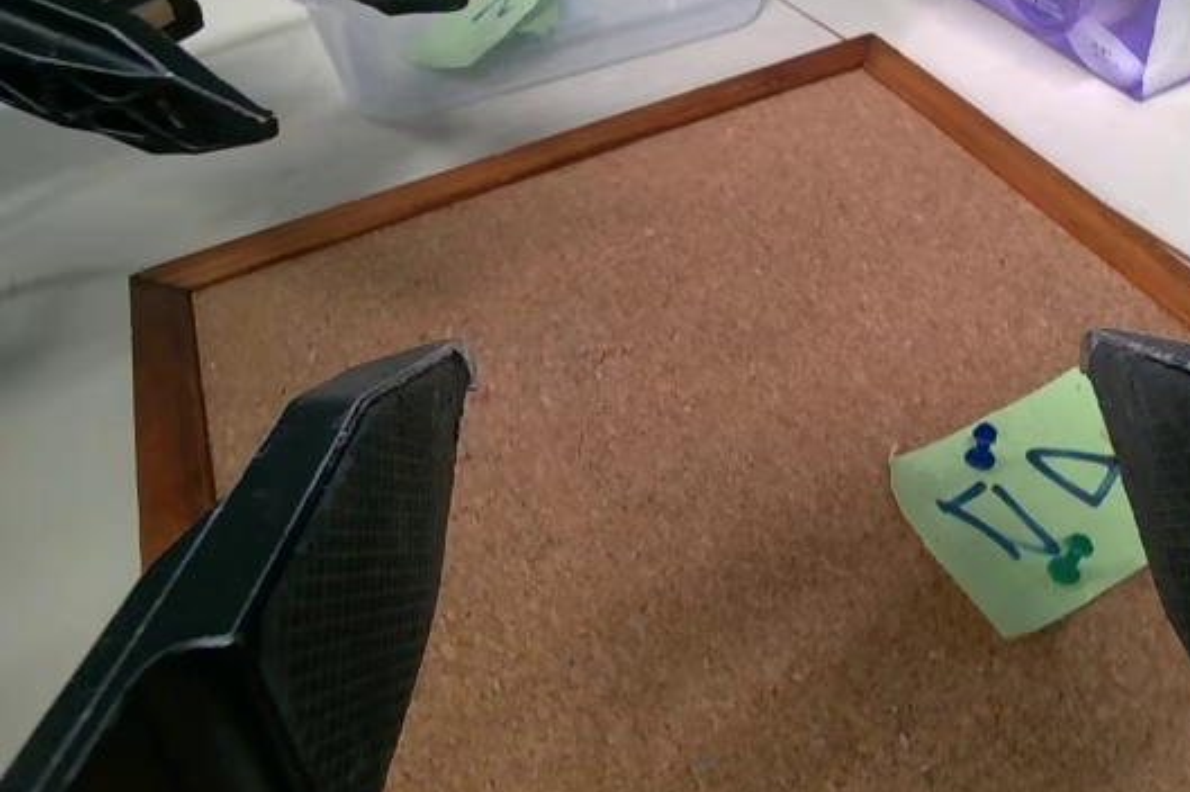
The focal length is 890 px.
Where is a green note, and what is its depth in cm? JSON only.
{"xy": [1031, 532], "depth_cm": 20.9}
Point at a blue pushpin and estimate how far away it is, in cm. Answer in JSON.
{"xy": [981, 460], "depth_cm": 22.2}
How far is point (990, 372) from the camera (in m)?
0.245
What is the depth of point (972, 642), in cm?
19.2
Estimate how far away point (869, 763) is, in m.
0.175
